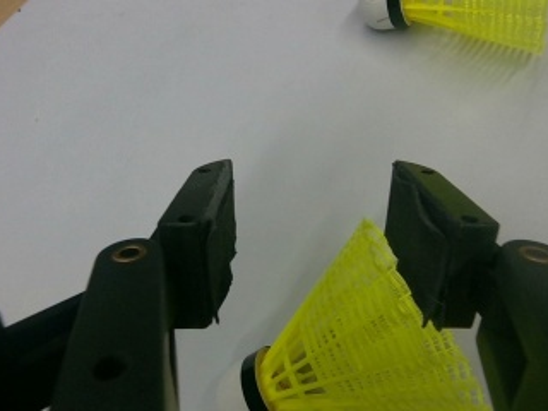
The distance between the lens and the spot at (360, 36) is 0.189 meters.
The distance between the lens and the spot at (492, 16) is 0.154 meters.
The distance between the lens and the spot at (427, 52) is 0.177 meters.
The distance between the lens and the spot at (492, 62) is 0.167 meters.
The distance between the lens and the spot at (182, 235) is 0.079 meters.
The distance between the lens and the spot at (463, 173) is 0.153 meters.
